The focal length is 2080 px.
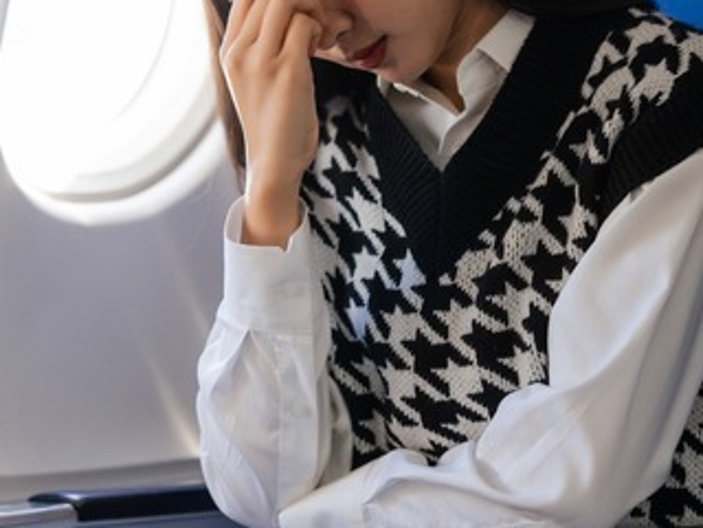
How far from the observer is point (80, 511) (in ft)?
8.78

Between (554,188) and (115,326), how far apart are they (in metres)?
1.33

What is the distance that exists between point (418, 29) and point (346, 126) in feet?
1.01

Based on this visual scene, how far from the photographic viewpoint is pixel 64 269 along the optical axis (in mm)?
3434

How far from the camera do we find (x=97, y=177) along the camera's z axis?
142 inches

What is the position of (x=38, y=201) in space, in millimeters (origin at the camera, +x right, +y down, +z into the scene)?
(-513, -102, 3389)

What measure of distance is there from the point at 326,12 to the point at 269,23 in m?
0.07

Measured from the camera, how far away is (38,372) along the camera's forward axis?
3414 millimetres

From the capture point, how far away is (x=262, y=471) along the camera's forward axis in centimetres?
254

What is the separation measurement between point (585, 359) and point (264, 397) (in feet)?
1.45

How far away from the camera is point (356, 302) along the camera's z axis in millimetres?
2614

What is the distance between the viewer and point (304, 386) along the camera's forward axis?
2.49m

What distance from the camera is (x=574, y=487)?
7.25 feet

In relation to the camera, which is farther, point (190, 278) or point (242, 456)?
point (190, 278)

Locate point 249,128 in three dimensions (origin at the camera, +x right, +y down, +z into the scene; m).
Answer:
(-0.12, -0.16, 2.47)

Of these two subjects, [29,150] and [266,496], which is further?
[29,150]

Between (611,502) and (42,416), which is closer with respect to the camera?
(611,502)

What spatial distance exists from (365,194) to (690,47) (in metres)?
0.48

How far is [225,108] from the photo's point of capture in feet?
8.51

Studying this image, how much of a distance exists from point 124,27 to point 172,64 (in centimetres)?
15

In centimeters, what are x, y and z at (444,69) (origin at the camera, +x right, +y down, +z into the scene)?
(11, -23, 249)
